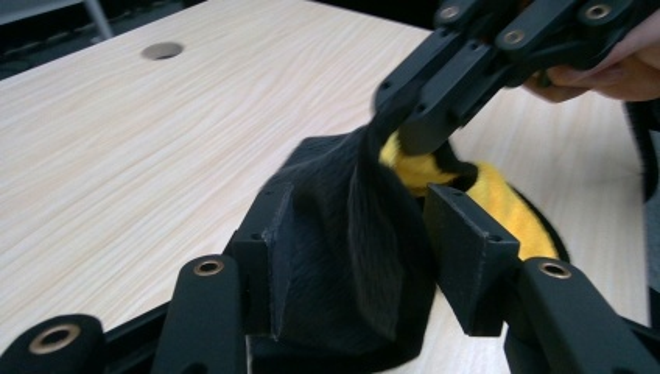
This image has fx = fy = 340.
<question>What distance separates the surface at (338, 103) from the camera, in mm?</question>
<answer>350 millimetres</answer>
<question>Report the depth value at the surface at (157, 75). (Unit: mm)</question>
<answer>380 millimetres</answer>
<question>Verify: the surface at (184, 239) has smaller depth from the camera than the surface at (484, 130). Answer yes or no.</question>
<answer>Yes</answer>
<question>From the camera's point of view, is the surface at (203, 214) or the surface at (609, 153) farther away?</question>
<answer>The surface at (609, 153)</answer>
